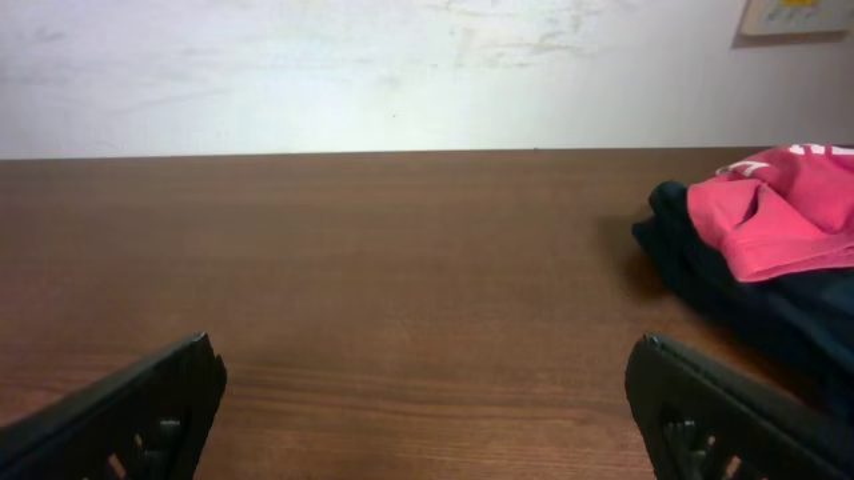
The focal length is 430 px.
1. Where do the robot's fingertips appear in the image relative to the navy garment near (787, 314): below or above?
Below
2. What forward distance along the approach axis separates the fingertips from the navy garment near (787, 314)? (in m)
0.153 m
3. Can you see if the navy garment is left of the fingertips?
No
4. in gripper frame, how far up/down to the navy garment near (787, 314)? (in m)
Down by 0.083 m
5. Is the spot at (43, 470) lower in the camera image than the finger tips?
Yes
